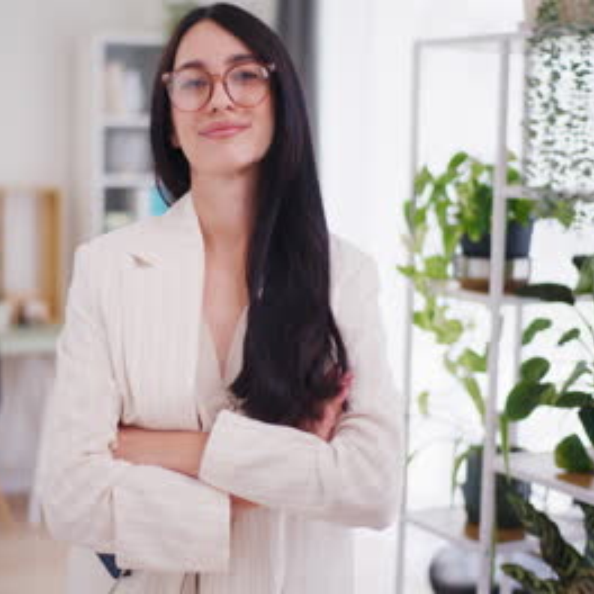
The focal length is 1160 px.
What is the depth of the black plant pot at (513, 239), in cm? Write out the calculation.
Endpoints: (460, 239), (531, 240)
Physical size ~ 19.0 cm
Size in pixels = sqrt((531 - 460)**2 + (240 - 239)**2) = 71 px
Distance = focal length * physical size / size in pixels = 1160 * 19.0 / 71 = 310.4 cm
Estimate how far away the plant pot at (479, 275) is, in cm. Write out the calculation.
Endpoints: (453, 272), (530, 275)
Physical size ~ 21.1 cm
Size in pixels = sqrt((530 - 453)**2 + (275 - 272)**2) = 77 px
Distance = focal length * physical size / size in pixels = 1160 * 21.1 / 77 = 317.9 cm
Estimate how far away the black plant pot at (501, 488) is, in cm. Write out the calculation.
Endpoints: (512, 448), (512, 529)
Physical size ~ 23.1 cm
Size in pixels = 529 - 448 = 81 px
Distance = focal length * physical size / size in pixels = 1160 * 23.1 / 81 = 330.8 cm
